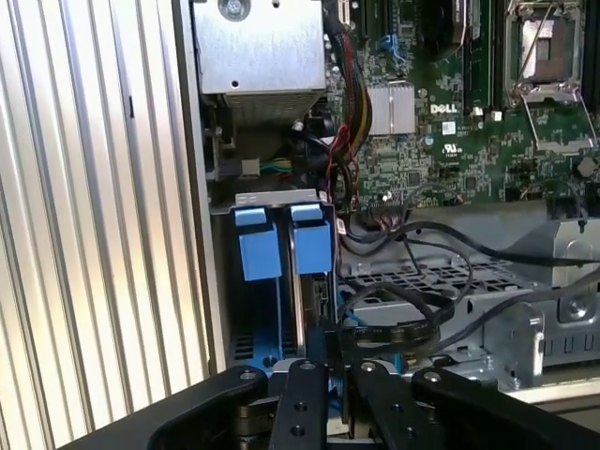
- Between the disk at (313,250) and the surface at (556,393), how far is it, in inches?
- Close to 7.1 inches.
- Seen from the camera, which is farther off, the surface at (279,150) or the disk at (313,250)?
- It would be the surface at (279,150).
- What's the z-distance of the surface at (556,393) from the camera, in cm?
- It's roughly 23.1 centimeters from the lens.
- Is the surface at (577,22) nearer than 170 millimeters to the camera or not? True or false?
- False.
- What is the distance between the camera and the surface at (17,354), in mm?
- Depth: 344 millimeters.
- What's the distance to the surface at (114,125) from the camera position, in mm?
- 333 millimeters or so.
